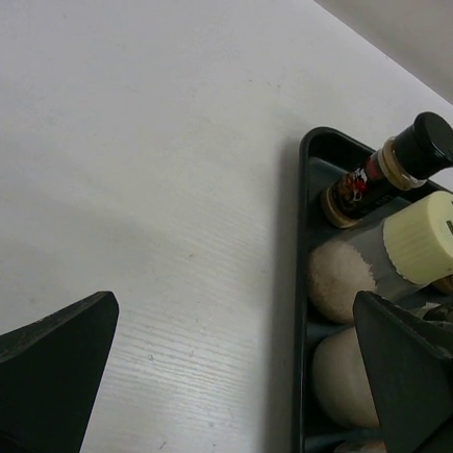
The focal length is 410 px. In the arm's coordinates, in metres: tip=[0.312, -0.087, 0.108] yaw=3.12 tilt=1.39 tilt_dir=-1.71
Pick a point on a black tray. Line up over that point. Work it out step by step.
Black tray: at (329, 153)
Spot straight below the gripper: (148, 355)
Offset right in the image ≈ 0.136 m
Offset up in the image ≈ 0.187 m
Image right, in the arm's axes = (cos(yaw), sin(yaw)) = (cos(3.12), sin(3.12)) = (-1.000, 0.022)
Image up, in the arm's axes = (-sin(yaw), cos(yaw)) = (-0.022, -1.000)
Move = offset right * image right + offset up * image up = 0.136 * (-1.000, 0.022) + 0.187 * (-0.022, -1.000) = (-0.140, -0.184) m
Goal = tip + move = (0.312, -0.087) + (-0.140, -0.184) = (0.172, -0.271) m
Distance to move = sqrt((-0.140)^2 + (-0.184)^2) = 0.231 m
Already lined up (within 0.02 m)? 0.231 >= 0.02, so no
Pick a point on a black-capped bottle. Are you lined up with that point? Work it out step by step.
Black-capped bottle: at (426, 148)
Spot straight below the gripper: (148, 355)
Offset right in the image ≈ 0.131 m
Offset up in the image ≈ 0.123 m
Image right, in the arm's axes = (cos(yaw), sin(yaw)) = (cos(3.12), sin(3.12)) = (-1.000, 0.022)
Image up, in the arm's axes = (-sin(yaw), cos(yaw)) = (-0.022, -1.000)
Move = offset right * image right + offset up * image up = 0.131 * (-1.000, 0.022) + 0.123 * (-0.022, -1.000) = (-0.134, -0.120) m
Goal = tip + move = (0.312, -0.087) + (-0.134, -0.120) = (0.178, -0.207) m
Distance to move = sqrt((-0.134)^2 + (-0.120)^2) = 0.180 m
Lined up (within 0.02 m)? 0.180 >= 0.02, so no
